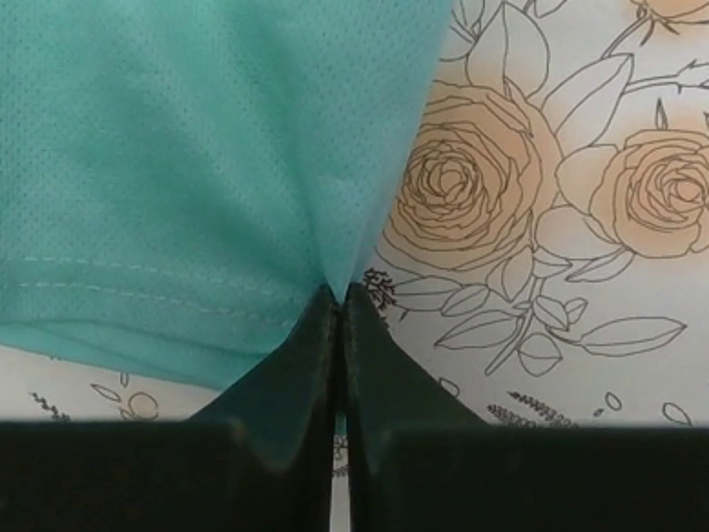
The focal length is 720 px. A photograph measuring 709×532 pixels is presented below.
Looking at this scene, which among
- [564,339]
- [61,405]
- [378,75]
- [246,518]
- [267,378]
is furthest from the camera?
[61,405]

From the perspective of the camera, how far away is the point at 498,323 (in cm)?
15.1

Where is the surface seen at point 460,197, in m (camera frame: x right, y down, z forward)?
(0.021, -0.014, 0.143)

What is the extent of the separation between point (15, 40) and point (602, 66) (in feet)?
0.360

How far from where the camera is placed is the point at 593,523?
1.26 inches

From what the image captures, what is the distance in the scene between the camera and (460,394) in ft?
0.520

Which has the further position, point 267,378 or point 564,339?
point 564,339

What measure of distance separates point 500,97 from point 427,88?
0.014m

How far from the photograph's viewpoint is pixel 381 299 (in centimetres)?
15.3

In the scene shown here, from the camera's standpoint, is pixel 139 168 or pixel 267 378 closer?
pixel 267 378

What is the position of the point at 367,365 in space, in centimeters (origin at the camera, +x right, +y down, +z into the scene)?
(0.2, 1.4, 10.1)

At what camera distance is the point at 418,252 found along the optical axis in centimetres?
14.8

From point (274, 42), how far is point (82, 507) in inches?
4.19

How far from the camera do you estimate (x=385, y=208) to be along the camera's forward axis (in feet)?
0.469

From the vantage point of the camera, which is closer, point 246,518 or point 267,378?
point 246,518

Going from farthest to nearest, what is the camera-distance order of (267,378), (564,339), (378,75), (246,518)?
1. (564,339)
2. (378,75)
3. (267,378)
4. (246,518)

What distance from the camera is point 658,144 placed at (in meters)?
0.134

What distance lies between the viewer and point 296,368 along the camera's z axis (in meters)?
0.100

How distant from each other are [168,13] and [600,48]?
80 millimetres

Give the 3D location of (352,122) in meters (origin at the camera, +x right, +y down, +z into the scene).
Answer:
(0.000, -0.026, 0.129)

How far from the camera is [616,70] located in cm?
13.0

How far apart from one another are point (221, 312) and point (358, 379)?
0.062m
